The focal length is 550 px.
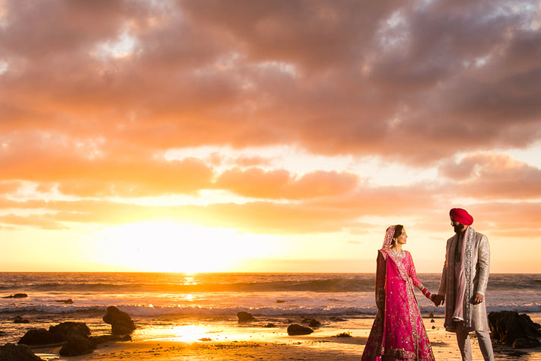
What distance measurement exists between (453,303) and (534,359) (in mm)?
3652

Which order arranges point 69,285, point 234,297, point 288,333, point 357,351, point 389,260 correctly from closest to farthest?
point 389,260, point 357,351, point 288,333, point 234,297, point 69,285

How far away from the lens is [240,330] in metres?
19.2

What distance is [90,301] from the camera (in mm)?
38443

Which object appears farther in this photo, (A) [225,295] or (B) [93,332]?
(A) [225,295]

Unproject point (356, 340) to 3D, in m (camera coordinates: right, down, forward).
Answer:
(2.50, 4.67, 15.48)

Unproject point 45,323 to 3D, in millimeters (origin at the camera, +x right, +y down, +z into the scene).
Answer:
(-9972, 6430, 24167)

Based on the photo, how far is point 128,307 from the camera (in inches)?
1265

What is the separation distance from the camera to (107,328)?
20836 mm

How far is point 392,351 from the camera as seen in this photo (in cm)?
898

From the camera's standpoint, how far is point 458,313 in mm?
9211

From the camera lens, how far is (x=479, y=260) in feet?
30.5

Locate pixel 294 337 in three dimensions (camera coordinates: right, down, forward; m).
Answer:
(0.75, 4.86, 16.47)

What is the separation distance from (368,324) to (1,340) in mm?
13881

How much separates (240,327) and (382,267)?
1268cm

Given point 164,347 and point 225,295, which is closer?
point 164,347

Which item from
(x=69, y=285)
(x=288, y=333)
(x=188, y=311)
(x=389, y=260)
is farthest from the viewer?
(x=69, y=285)

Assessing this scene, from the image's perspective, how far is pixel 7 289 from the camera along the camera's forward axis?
184ft

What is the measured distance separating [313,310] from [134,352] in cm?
1972

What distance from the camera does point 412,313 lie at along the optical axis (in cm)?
905

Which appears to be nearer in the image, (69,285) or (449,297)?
(449,297)

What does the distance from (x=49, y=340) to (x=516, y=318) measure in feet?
43.0

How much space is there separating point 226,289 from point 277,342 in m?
37.0
